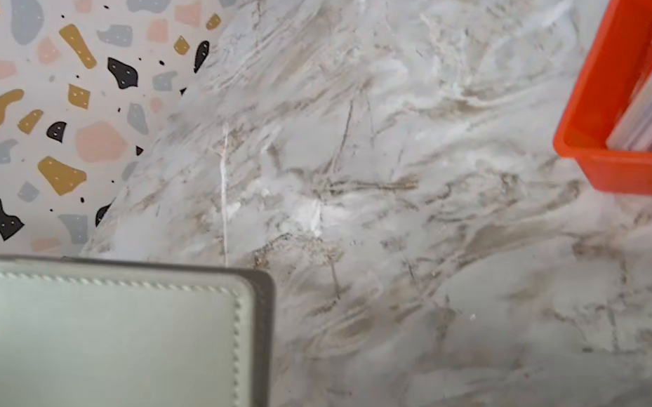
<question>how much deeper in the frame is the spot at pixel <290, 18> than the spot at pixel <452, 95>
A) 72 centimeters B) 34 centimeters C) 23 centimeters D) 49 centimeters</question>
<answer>C</answer>
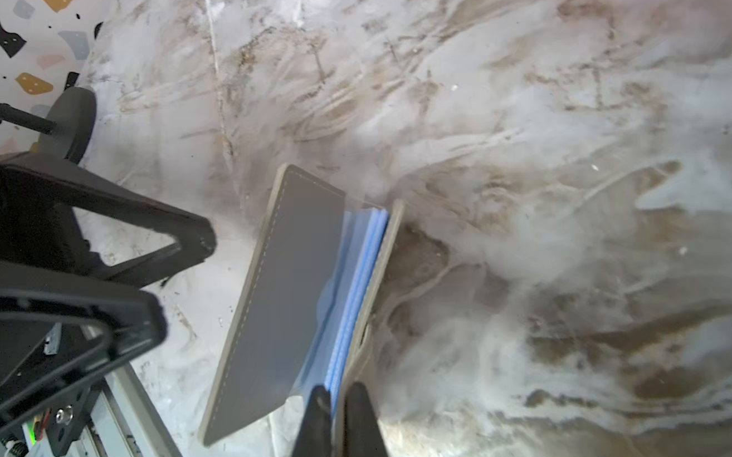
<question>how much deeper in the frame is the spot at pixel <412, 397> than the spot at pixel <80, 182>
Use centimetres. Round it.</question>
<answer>5 centimeters</answer>
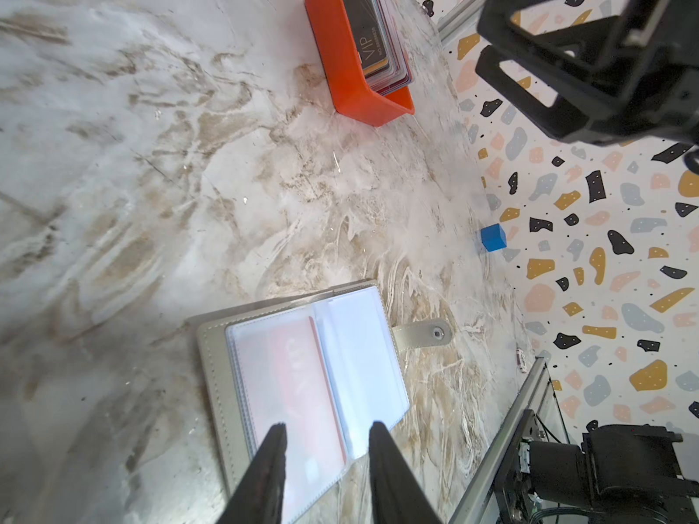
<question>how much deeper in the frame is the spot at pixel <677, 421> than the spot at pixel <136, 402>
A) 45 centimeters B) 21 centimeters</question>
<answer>A</answer>
